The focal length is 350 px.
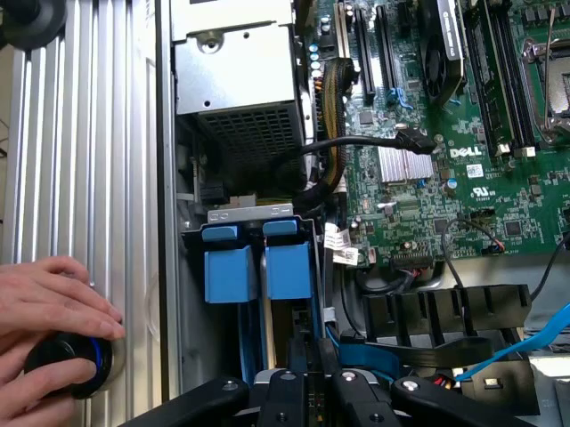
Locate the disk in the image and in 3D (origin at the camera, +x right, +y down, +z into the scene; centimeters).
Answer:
[289,272], at (0.3, 2.7, 17.4)

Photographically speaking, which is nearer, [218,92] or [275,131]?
[218,92]

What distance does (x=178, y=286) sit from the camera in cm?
16.9

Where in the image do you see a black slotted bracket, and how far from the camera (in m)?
(446, 311), 0.222 m

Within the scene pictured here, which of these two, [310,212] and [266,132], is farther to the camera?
[310,212]

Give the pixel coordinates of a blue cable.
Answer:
(535, 342)

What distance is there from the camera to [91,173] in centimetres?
37.7

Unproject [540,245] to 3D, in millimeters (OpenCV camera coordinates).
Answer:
(217, 23, 293)

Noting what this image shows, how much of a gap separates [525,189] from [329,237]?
18.9 cm

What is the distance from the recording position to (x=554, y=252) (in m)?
0.287

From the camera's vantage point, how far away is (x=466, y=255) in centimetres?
29.8

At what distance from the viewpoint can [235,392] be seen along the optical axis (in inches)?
3.90

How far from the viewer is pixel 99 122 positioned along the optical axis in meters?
0.386

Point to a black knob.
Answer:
(66, 348)

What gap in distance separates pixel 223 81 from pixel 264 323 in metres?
0.128

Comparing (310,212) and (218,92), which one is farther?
(310,212)

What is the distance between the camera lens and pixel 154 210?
0.362 metres

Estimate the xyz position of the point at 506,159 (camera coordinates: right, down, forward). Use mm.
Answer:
(195, -51, 306)

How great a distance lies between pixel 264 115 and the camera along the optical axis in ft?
0.628

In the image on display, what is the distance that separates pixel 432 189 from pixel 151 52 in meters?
0.330

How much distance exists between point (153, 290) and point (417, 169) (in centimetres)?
27.4
